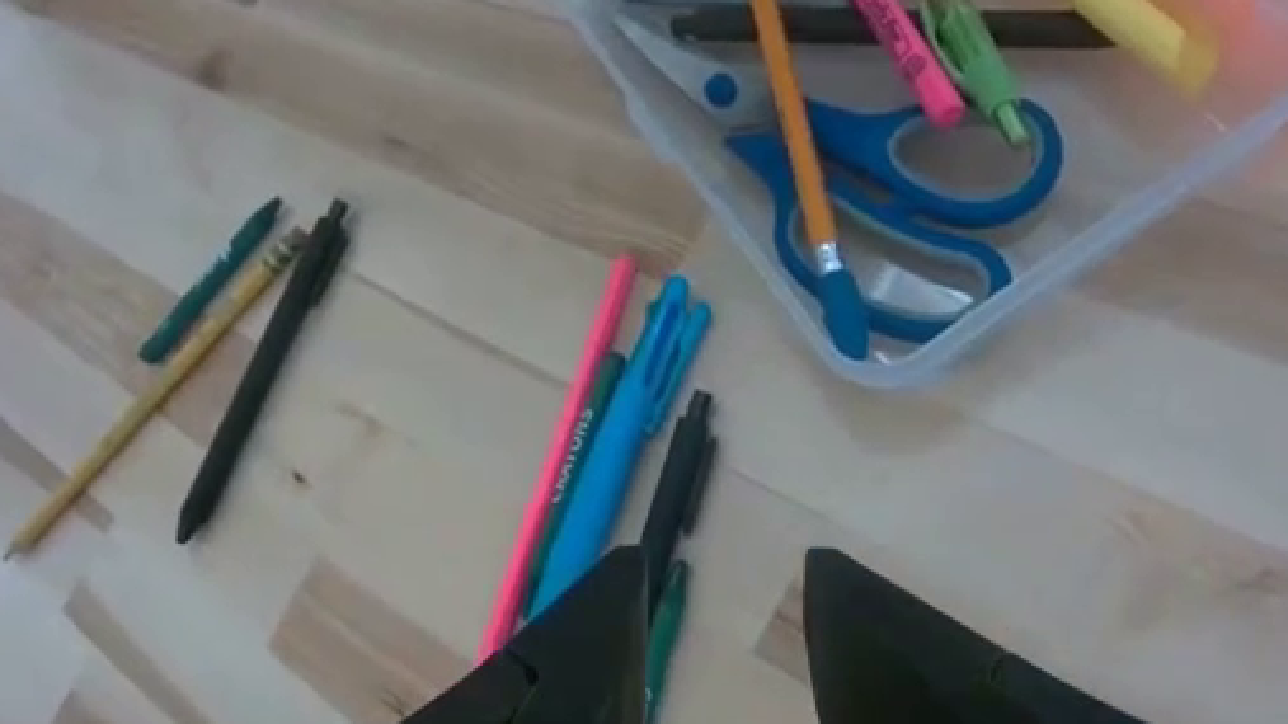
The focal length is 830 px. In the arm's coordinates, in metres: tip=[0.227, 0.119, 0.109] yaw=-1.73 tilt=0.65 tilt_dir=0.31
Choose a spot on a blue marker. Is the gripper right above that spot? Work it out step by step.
Blue marker: at (677, 328)
Going straight down, the gripper lands at: (839, 599)
Offset right in the image ≈ -0.046 m
Offset up in the image ≈ 0.082 m
Image right, in the arm's axes = (cos(yaw), sin(yaw)) = (cos(-1.73), sin(-1.73)) = (-0.159, -0.987)
Image up, in the arm's axes = (-sin(yaw), cos(yaw)) = (0.987, -0.159)
Move = offset right * image right + offset up * image up = -0.046 * (-0.159, -0.987) + 0.082 * (0.987, -0.159) = (0.088, 0.032) m
Goal = tip + move = (0.227, 0.119) + (0.088, 0.032) = (0.315, 0.151) m
Length of the move = sqrt(0.088^2 + 0.032^2) = 0.094 m
Lined up (within 0.02 m)? 0.094 >= 0.02, so no
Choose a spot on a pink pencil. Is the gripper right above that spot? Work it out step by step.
Pink pencil: at (603, 331)
Going straight down, the gripper lands at: (839, 599)
Offset right in the image ≈ -0.071 m
Offset up in the image ≈ 0.086 m
Image right, in the arm's axes = (cos(yaw), sin(yaw)) = (cos(-1.73), sin(-1.73)) = (-0.159, -0.987)
Image up, in the arm's axes = (-sin(yaw), cos(yaw)) = (0.987, -0.159)
Move = offset right * image right + offset up * image up = -0.071 * (-0.159, -0.987) + 0.086 * (0.987, -0.159) = (0.096, 0.056) m
Goal = tip + move = (0.227, 0.119) + (0.096, 0.056) = (0.323, 0.175) m
Length of the move = sqrt(0.096^2 + 0.056^2) = 0.111 m
Lined up (within 0.02 m)? 0.111 >= 0.02, so no
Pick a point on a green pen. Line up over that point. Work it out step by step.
Green pen: at (184, 313)
Going straight down, the gripper lands at: (839, 599)
Offset right in the image ≈ -0.261 m
Offset up in the image ≈ 0.117 m
Image right, in the arm's axes = (cos(yaw), sin(yaw)) = (cos(-1.73), sin(-1.73)) = (-0.159, -0.987)
Image up, in the arm's axes = (-sin(yaw), cos(yaw)) = (0.987, -0.159)
Move = offset right * image right + offset up * image up = -0.261 * (-0.159, -0.987) + 0.117 * (0.987, -0.159) = (0.157, 0.239) m
Goal = tip + move = (0.227, 0.119) + (0.157, 0.239) = (0.384, 0.358) m
Length of the move = sqrt(0.157^2 + 0.239^2) = 0.286 m
Lined up before moving (within 0.02 m)? 0.286 >= 0.02, so no
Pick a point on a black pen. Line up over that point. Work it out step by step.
Black pen: at (326, 242)
Going straight down, the gripper lands at: (839, 599)
Offset right in the image ≈ -0.188 m
Offset up in the image ≈ 0.136 m
Image right, in the arm's axes = (cos(yaw), sin(yaw)) = (cos(-1.73), sin(-1.73)) = (-0.159, -0.987)
Image up, in the arm's axes = (-sin(yaw), cos(yaw)) = (0.987, -0.159)
Move = offset right * image right + offset up * image up = -0.188 * (-0.159, -0.987) + 0.136 * (0.987, -0.159) = (0.164, 0.164) m
Goal = tip + move = (0.227, 0.119) + (0.164, 0.164) = (0.391, 0.283) m
Length of the move = sqrt(0.164^2 + 0.164^2) = 0.232 m
Lined up before moving (within 0.02 m)? 0.232 >= 0.02, so no
